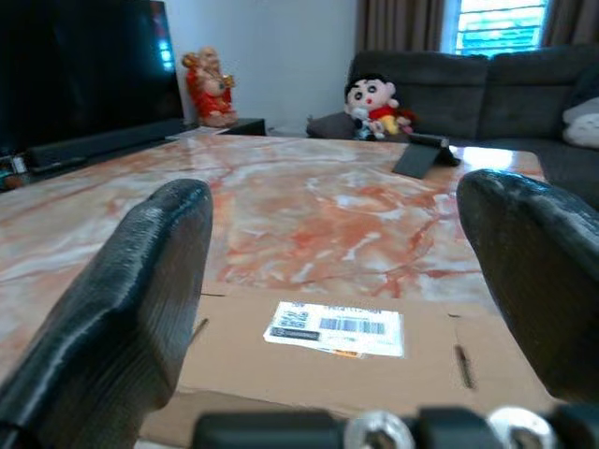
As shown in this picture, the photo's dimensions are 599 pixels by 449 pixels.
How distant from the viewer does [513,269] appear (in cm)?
7.8

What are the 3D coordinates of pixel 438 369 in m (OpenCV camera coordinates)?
(0.094, 0.101, 0.249)

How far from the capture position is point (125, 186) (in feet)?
2.175

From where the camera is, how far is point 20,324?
1.049 feet

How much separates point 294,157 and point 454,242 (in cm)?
43.5

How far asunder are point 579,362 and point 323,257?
0.330m

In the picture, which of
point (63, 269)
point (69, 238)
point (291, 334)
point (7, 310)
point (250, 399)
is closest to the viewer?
point (250, 399)

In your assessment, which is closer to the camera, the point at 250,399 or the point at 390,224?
the point at 250,399

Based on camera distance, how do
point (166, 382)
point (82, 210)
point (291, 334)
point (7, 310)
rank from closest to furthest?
point (166, 382) < point (291, 334) < point (7, 310) < point (82, 210)

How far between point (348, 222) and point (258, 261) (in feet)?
0.442

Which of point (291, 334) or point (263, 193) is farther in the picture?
point (263, 193)

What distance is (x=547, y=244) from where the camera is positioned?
6.7 centimetres

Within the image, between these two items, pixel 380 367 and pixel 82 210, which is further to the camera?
pixel 82 210

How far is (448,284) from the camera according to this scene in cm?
33.8

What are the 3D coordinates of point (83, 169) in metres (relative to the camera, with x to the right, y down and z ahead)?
(-0.453, -0.103, 0.794)

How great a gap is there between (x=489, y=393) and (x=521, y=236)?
201 millimetres

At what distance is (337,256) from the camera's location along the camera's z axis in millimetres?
393

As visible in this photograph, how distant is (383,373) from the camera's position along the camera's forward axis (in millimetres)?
248

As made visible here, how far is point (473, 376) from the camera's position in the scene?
242mm

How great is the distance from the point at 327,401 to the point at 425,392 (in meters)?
0.062

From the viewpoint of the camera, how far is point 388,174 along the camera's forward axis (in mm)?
634

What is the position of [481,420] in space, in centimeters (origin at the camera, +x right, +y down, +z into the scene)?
(2.3, 2.6, 4.7)

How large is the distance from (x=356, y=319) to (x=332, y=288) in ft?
0.159
